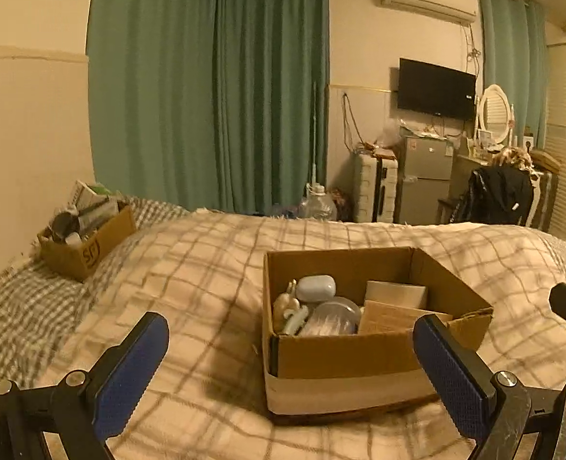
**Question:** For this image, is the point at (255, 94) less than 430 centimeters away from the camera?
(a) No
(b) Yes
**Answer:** (b) Yes

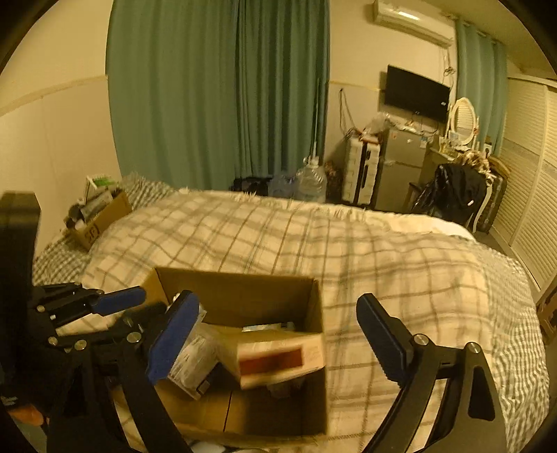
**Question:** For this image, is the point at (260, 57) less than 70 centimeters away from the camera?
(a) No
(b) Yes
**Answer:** (a) No

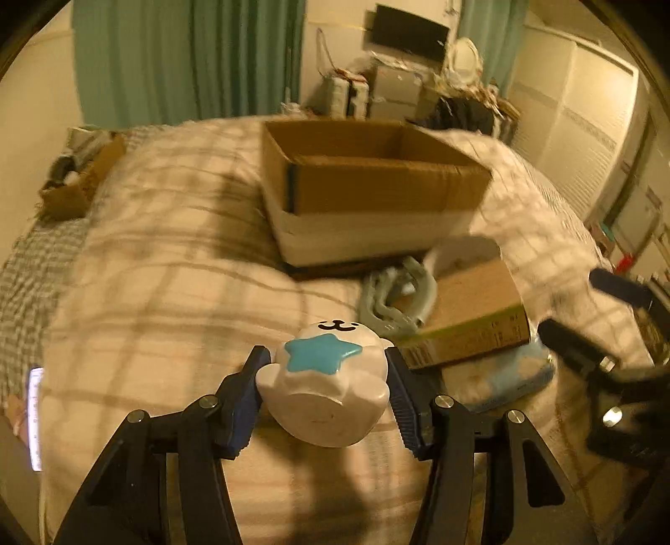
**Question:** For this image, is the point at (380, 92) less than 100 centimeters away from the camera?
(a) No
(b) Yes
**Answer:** (a) No

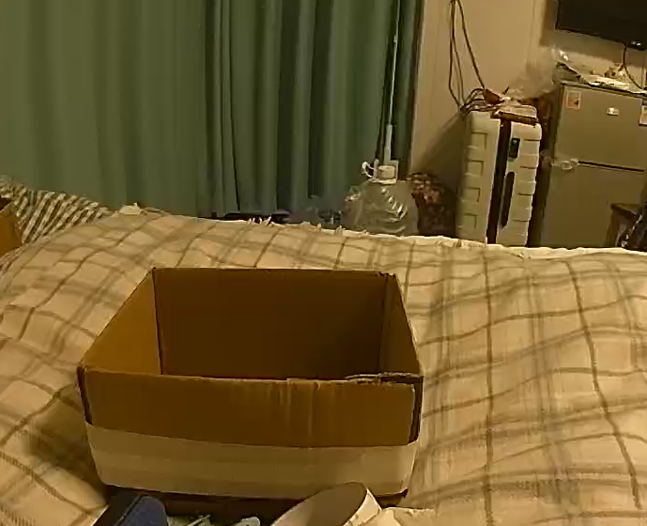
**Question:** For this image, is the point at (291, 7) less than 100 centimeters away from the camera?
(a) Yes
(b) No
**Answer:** (b) No

